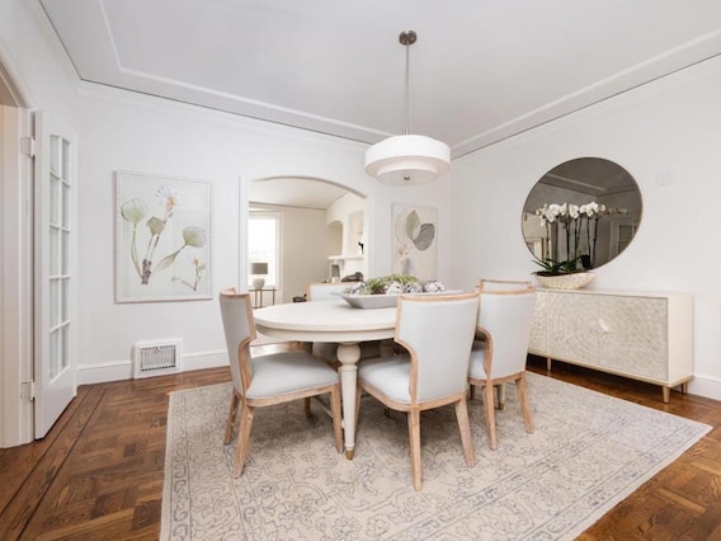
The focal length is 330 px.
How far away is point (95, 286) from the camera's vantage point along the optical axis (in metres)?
2.94

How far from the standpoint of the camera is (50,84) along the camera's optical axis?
228 centimetres

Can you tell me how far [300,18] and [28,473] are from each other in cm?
296

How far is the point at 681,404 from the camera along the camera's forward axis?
242 centimetres

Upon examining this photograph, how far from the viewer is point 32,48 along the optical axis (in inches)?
79.2

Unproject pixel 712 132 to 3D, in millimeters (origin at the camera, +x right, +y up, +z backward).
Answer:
(2706, 1057, -2515)

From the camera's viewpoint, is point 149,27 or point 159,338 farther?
point 159,338

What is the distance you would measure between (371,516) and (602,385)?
2.52 meters

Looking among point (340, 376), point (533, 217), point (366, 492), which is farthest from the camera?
point (533, 217)

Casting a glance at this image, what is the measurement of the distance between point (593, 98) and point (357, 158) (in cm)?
249

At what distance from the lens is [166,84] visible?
9.58 feet

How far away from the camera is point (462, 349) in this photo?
162 centimetres

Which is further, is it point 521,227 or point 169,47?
point 521,227

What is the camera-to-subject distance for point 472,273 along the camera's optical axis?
452 cm

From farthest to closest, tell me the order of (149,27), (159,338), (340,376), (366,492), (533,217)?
(533,217)
(159,338)
(149,27)
(340,376)
(366,492)

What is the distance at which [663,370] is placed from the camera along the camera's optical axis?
2.43 metres

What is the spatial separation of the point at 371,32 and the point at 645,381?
11.1 ft

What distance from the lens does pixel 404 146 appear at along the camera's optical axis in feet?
6.66

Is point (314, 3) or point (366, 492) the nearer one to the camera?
point (366, 492)

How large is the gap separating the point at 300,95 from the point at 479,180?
2557 mm

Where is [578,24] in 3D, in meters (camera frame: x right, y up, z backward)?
(1.45, 1.64, -2.20)

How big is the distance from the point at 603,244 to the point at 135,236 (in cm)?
438

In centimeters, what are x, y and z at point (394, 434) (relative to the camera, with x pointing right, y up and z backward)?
(20, -99, -200)
